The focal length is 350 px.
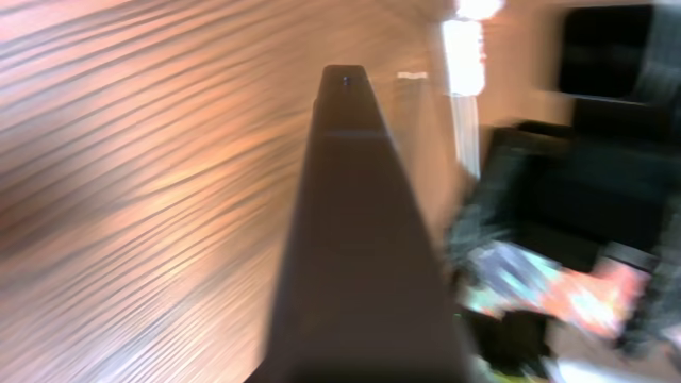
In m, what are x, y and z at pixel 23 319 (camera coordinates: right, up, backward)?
(-0.146, -0.058, -0.157)

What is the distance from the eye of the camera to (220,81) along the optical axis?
0.734 feet

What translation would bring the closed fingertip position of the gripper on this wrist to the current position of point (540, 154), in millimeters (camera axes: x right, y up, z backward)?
(105, 53, -85)

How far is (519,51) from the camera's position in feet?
2.52

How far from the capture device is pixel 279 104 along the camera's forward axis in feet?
0.86

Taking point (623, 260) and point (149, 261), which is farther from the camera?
point (149, 261)

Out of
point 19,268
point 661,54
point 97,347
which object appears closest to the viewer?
point 661,54

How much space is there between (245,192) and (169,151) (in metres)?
0.06

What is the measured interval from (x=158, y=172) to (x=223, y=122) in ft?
0.18

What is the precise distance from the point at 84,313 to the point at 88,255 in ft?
0.10

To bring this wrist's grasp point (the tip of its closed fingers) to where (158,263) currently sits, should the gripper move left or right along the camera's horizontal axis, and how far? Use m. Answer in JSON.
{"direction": "left", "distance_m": 0.107}

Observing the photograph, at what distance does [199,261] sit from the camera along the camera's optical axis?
0.22m

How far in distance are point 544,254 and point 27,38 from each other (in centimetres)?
27.3

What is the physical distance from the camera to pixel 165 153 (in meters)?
0.20

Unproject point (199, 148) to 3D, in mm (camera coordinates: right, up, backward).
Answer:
(-89, 28, -216)

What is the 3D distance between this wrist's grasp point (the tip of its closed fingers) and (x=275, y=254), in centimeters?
18.7

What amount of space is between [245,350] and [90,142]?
177 millimetres

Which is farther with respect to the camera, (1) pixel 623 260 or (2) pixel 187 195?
(2) pixel 187 195

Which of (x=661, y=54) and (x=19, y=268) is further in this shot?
(x=19, y=268)

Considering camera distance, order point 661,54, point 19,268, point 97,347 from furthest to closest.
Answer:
point 97,347 > point 19,268 > point 661,54

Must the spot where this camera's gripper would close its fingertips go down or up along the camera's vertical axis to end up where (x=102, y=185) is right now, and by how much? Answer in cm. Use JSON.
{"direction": "up", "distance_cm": 3.7}

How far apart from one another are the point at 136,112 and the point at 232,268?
118mm

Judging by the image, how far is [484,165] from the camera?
180 mm

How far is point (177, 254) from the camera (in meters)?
0.21

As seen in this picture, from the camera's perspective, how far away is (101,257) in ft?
0.59

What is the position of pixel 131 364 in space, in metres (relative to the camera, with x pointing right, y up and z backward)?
(-0.120, -0.098, -0.195)

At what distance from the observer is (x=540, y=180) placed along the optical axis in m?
0.18
